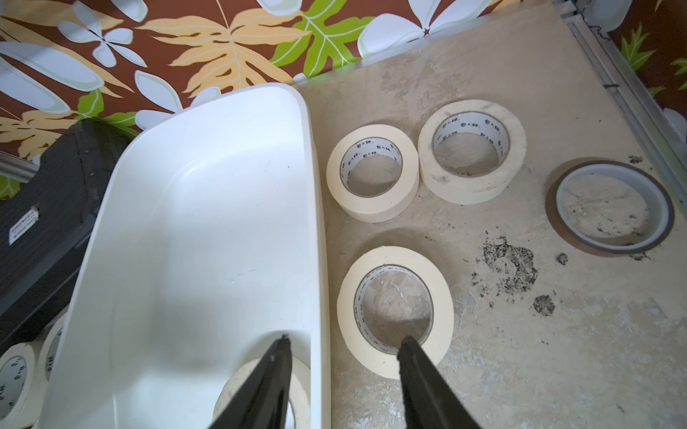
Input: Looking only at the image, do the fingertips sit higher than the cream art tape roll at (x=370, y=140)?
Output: No
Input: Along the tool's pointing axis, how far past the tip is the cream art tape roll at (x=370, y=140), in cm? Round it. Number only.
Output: 27
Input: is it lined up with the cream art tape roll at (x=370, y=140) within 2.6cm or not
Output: No
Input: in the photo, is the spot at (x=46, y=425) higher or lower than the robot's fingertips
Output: Lower
